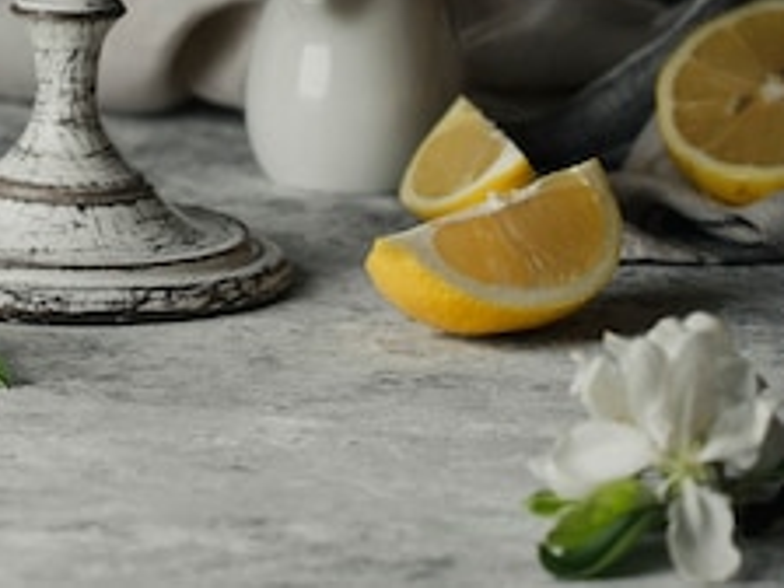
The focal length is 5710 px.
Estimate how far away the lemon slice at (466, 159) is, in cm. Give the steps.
Endpoints: (498, 126), (413, 218)
True span: about 3.7 cm
Span in the image = sqrt((498 - 413)^2 + (218 - 126)^2) = 125 px
Depth = focal length * true span / span in the image = 5710 * 3.7 / 125 = 169.0 cm
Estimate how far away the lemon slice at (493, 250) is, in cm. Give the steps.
Endpoints: (381, 297), (619, 209)
True span: about 7.2 cm
Span in the image = sqrt((619 - 381)^2 + (297 - 209)^2) = 254 px
Depth = focal length * true span / span in the image = 5710 * 7.2 / 254 = 161.9 cm
